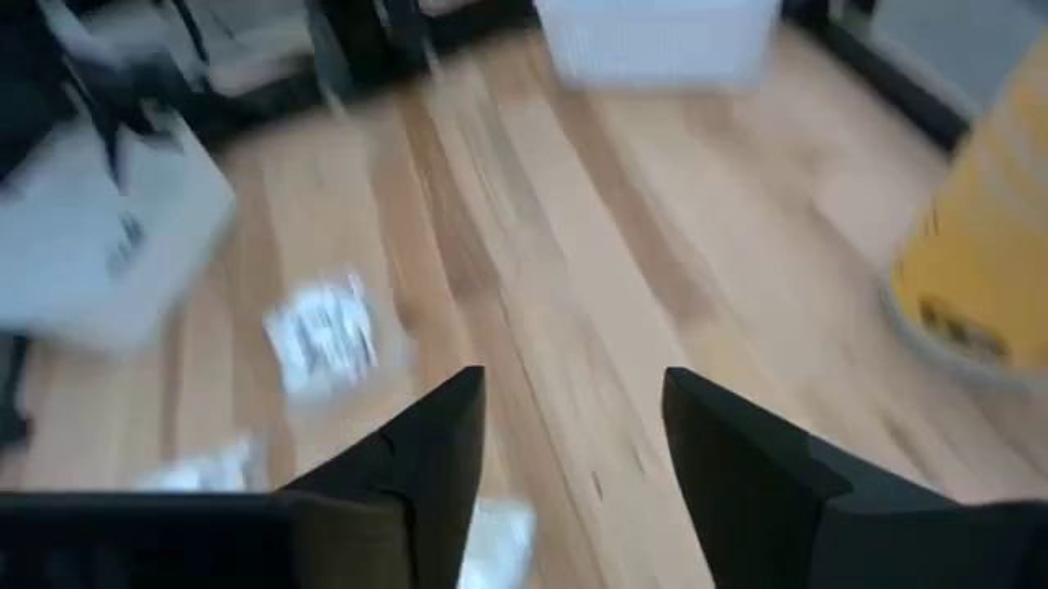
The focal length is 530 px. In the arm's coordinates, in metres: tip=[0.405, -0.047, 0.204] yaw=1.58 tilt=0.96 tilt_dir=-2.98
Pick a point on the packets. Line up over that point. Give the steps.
Packets: at (321, 332)
Where the gripper would land: (628, 548)
Error right in the image ≈ -0.193 m
Error up in the image ≈ 0.137 m
Image right, in the arm's axes = (cos(yaw), sin(yaw)) = (cos(1.58), sin(1.58)) = (-0.009, 1.000)
Image up, in the arm's axes = (-sin(yaw), cos(yaw)) = (-1.000, -0.009)
Move = error right × image right + error up × image up = -0.193 × (-0.009, 1.000) + 0.137 × (-1.000, -0.009) = (-0.135, -0.194) m
Target = tip + move = (0.405, -0.047) + (-0.135, -0.194) = (0.270, -0.241) m
Distance to move = √((-0.135)² + (-0.194)²) = 0.236 m
Already lined up (within 0.02 m)? 0.236 ≥ 0.02, so no
